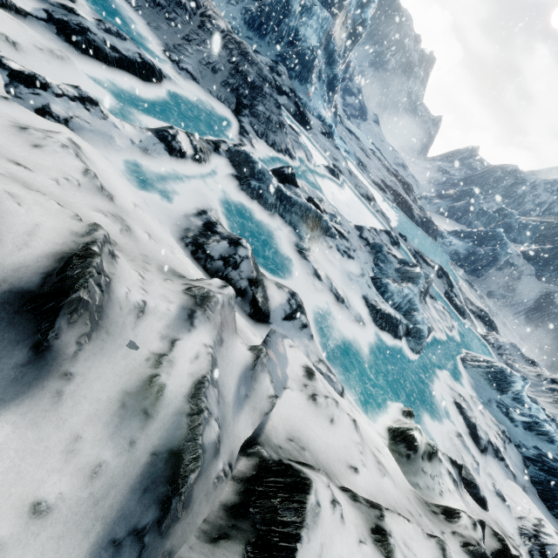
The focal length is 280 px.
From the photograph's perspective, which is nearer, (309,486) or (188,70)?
(309,486)

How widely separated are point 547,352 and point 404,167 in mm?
50379

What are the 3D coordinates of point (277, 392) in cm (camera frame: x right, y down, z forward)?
(-2, 150, 367)

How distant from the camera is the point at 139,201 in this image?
4473 millimetres

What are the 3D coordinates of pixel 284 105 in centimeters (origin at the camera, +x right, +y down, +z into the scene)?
(34, -1039, 1667)

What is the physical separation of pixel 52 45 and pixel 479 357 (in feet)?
56.1

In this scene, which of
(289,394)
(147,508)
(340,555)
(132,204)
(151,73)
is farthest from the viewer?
(151,73)

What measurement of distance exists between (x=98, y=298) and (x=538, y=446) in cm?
1406

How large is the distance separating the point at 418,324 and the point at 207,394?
27.2 feet

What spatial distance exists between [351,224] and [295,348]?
29.0ft

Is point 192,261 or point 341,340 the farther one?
point 341,340

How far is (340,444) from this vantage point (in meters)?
3.63

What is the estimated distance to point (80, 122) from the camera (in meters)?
4.41

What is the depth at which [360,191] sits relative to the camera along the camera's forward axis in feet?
57.7

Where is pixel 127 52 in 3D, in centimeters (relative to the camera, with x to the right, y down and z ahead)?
(-348, -520, 641)

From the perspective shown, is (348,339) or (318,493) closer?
(318,493)

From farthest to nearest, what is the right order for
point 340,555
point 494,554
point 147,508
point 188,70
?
1. point 188,70
2. point 494,554
3. point 340,555
4. point 147,508

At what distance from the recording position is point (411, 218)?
93.4 feet

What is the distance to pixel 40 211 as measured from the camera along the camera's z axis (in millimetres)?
2293

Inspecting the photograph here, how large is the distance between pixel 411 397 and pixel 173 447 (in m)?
7.29

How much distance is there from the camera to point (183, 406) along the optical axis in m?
2.23

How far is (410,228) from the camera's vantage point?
2684 cm

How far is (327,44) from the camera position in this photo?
75.3 feet
